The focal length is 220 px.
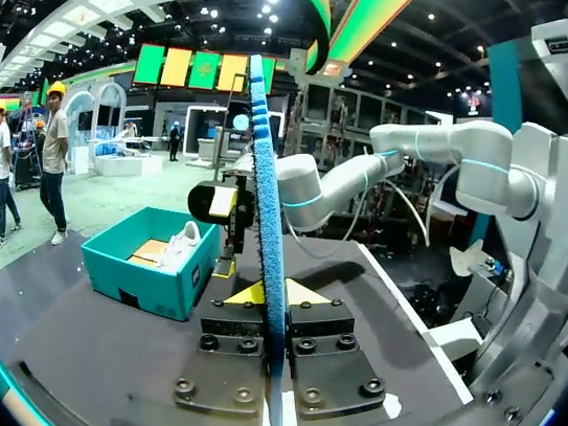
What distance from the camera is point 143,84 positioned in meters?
4.768

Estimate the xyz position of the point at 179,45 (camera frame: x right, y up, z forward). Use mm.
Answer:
(-3190, 4940, 4658)

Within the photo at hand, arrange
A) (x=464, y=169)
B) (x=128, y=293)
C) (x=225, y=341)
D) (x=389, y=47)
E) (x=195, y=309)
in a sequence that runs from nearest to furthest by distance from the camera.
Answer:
(x=225, y=341) → (x=464, y=169) → (x=128, y=293) → (x=195, y=309) → (x=389, y=47)

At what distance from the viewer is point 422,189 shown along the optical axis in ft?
7.728

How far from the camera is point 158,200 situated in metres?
3.451

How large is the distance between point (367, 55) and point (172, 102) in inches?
232.68

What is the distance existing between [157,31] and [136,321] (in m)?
6.999

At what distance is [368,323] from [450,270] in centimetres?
248.2

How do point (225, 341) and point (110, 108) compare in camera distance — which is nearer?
point (225, 341)

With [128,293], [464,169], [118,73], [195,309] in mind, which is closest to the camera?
[464,169]

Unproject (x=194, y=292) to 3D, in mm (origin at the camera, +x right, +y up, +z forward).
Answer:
(-228, -204, 506)

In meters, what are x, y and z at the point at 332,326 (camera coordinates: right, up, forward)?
(0.017, -0.040, 0.070)

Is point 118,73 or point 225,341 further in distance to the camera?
point 118,73

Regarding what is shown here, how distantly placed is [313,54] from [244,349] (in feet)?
21.219

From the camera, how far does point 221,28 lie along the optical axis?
4.170 m

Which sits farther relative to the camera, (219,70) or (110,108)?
(219,70)

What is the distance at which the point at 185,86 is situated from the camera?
17.787 ft

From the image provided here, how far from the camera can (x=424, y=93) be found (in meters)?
5.262

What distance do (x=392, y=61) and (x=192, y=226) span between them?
641.4 cm

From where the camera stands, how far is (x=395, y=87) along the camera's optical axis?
554.6cm

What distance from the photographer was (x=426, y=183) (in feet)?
7.644

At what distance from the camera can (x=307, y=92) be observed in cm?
214.7

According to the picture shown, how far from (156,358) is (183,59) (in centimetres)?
738.0
